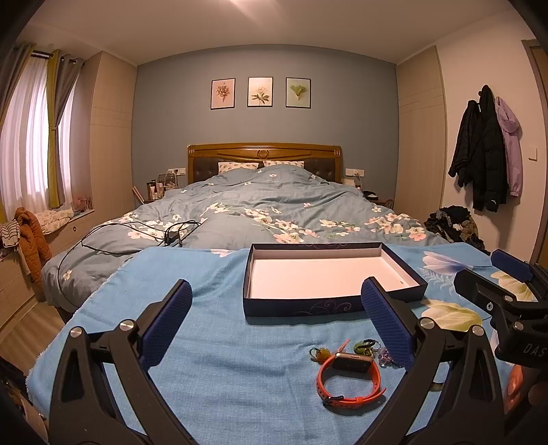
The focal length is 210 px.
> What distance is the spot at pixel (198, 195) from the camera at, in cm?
Around 154.4 cm.
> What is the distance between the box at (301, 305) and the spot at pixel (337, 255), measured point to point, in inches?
Around 8.2 in.
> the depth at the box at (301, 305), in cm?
Around 26.4 cm.
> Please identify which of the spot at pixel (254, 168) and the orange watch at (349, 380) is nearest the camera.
The orange watch at (349, 380).
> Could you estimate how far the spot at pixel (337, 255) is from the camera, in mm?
Around 443 mm.
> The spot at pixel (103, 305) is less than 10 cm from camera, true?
Nope.
